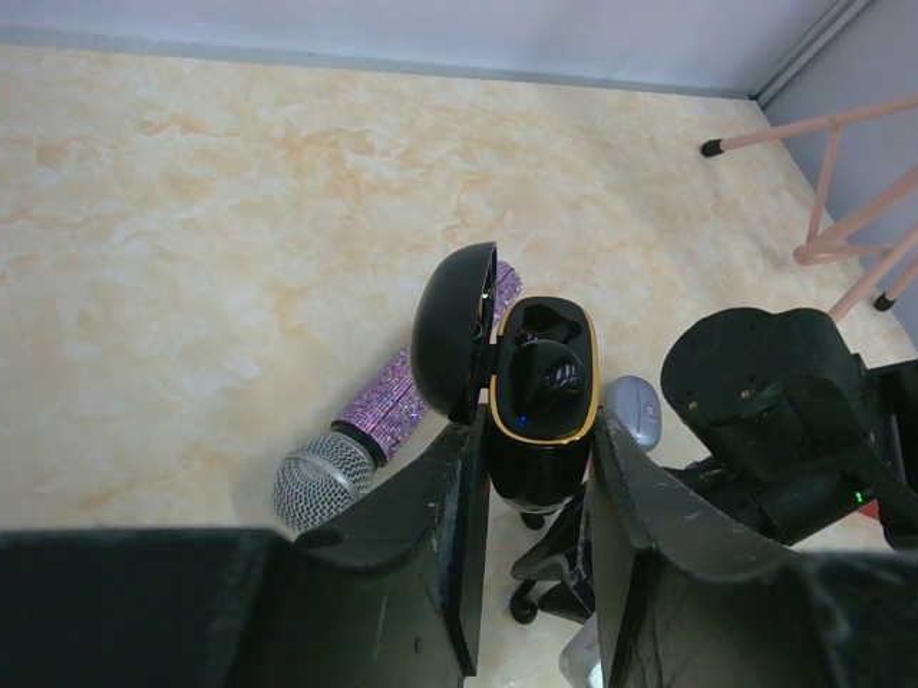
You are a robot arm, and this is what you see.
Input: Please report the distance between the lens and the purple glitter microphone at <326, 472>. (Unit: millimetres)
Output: About 322 mm.
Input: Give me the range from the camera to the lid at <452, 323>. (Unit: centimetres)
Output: Approximately 12 cm.
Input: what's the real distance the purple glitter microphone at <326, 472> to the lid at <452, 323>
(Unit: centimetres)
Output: 23 cm or so.
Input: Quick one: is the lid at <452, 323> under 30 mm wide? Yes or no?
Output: Yes.
